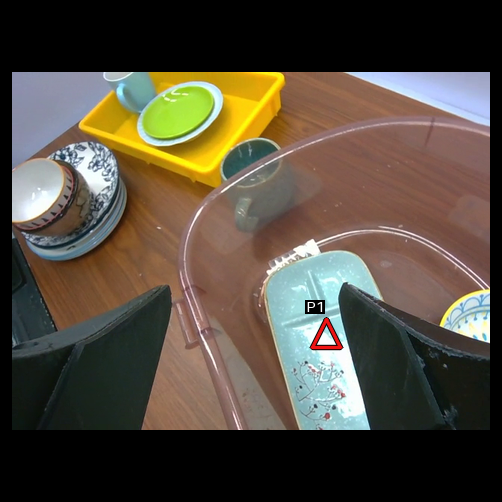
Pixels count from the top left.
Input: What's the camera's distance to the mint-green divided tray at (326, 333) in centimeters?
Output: 35.7 cm
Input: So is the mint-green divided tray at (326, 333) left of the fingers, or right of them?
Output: Right
